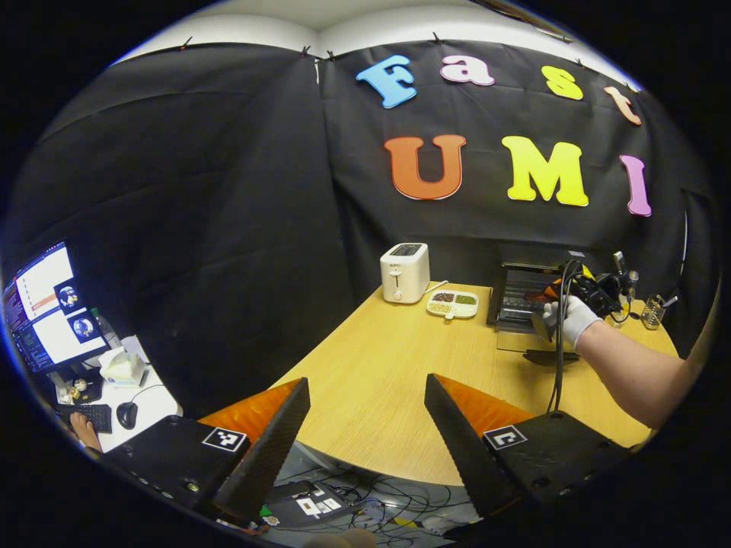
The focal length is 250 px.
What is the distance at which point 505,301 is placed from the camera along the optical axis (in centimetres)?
58.7

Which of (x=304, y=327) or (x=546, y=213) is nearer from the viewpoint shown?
(x=546, y=213)

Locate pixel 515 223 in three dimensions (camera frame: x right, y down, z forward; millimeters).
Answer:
(544, -213, 745)

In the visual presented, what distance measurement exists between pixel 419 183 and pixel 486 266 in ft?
1.45

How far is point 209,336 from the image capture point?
646 millimetres

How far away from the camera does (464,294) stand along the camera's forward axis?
29.03 inches

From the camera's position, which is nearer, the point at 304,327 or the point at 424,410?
the point at 424,410

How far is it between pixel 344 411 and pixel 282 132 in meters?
0.94

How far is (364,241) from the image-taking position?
1.04 m

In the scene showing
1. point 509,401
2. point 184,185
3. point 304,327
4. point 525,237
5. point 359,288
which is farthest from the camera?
point 359,288

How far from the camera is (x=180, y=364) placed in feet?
1.84

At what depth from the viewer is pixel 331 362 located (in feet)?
1.64

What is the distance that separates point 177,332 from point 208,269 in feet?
0.82

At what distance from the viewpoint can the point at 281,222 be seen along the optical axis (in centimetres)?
78.6

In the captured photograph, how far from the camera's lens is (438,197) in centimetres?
84.8

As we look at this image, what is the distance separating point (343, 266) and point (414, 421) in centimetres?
79.9

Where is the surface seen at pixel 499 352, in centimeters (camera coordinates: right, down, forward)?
(30.7, 20.3, 46.8)

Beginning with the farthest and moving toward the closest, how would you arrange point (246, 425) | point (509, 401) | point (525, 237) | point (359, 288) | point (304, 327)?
point (359, 288), point (304, 327), point (525, 237), point (509, 401), point (246, 425)

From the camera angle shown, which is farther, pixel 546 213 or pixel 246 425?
pixel 546 213

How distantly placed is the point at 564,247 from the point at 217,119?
50.61 inches

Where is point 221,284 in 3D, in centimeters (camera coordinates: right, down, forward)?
(-44.7, 3.3, 66.4)

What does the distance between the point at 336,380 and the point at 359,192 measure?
0.78 meters

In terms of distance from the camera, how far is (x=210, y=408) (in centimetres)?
63.8
